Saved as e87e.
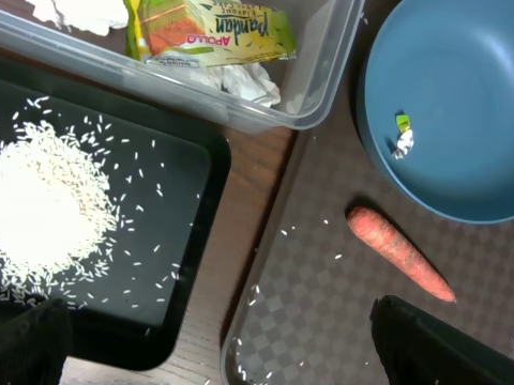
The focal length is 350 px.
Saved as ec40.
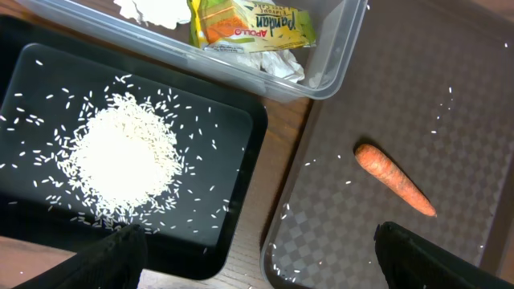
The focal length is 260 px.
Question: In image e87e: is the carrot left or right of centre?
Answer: right

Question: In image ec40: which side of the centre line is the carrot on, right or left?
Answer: right

